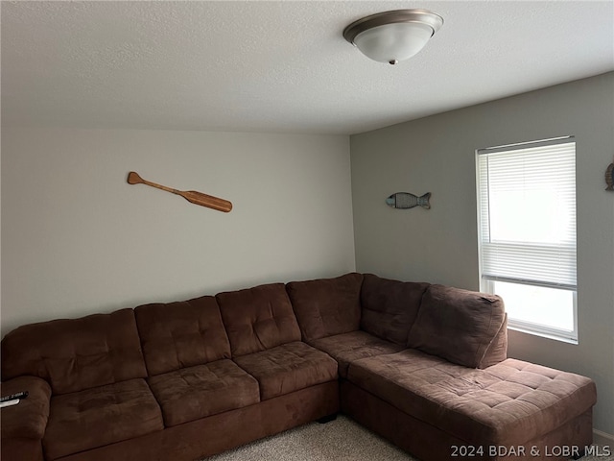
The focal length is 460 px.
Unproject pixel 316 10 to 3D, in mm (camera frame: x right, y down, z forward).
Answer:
(33, -789, 1641)

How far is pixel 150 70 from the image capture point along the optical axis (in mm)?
2258

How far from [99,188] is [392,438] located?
2875mm

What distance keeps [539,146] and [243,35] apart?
89.6 inches

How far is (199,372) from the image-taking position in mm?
3328

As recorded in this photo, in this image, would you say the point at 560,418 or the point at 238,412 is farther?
the point at 238,412

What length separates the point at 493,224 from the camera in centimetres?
353

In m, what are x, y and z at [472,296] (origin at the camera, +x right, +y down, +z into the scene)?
(1.20, 0.47, 3.31)

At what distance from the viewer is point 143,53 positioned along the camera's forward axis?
6.61 feet

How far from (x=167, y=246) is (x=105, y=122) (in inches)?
44.1

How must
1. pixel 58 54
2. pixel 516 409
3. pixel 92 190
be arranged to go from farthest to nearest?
pixel 92 190 > pixel 516 409 > pixel 58 54

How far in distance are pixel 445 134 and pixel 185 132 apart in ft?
7.28

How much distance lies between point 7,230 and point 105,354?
116 centimetres

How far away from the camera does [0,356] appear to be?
3.05m

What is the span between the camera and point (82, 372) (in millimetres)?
3160

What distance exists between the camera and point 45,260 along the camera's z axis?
3482mm

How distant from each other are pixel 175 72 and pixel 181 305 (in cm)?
200

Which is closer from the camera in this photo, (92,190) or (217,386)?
(217,386)

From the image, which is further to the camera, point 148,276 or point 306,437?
point 148,276

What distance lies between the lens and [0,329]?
3330 mm

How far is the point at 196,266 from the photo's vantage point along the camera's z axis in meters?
4.08

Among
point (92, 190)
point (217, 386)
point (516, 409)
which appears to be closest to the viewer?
point (516, 409)

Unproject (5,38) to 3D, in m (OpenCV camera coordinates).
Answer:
(-1.17, -0.74, 1.77)
